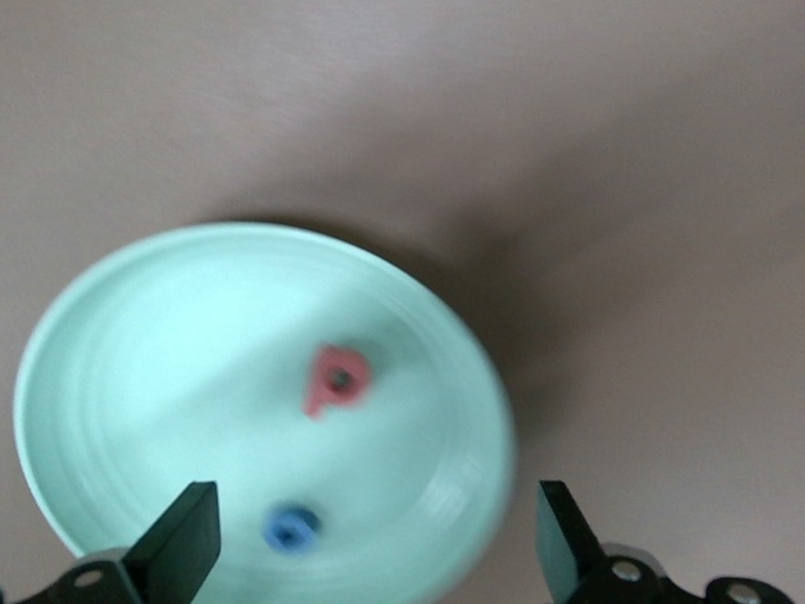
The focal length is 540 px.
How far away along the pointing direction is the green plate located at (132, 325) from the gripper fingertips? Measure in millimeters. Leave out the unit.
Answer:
53
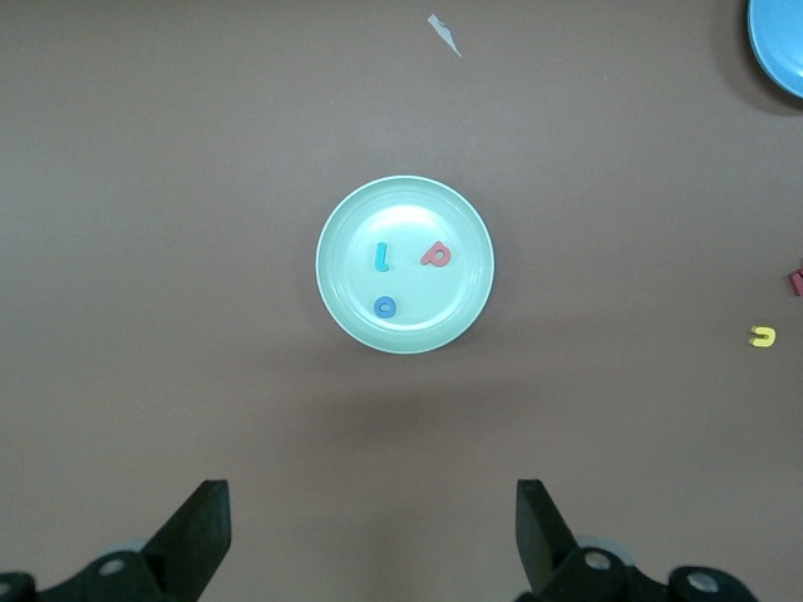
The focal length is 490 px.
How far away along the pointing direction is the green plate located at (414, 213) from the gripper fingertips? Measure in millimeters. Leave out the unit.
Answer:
398
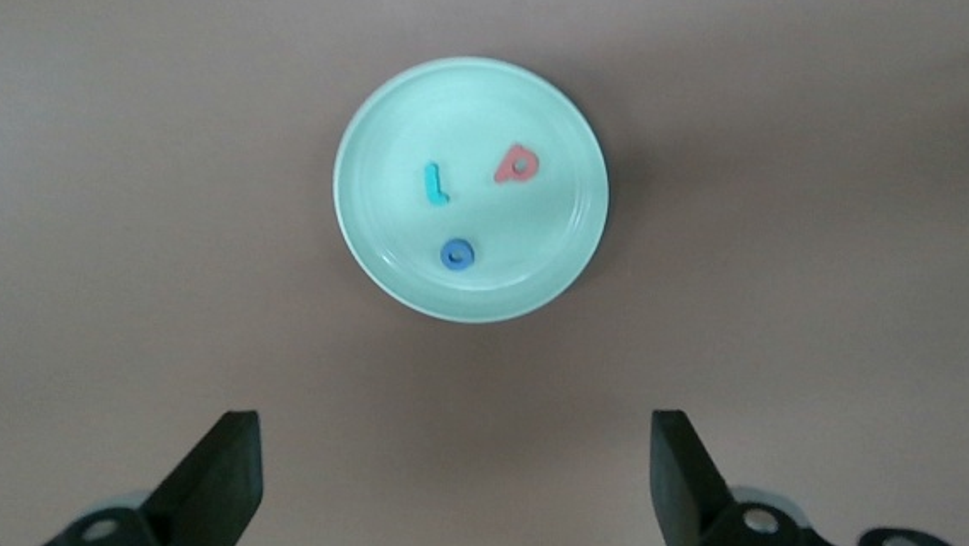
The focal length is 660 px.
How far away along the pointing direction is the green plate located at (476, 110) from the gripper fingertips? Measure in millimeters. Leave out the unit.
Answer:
324
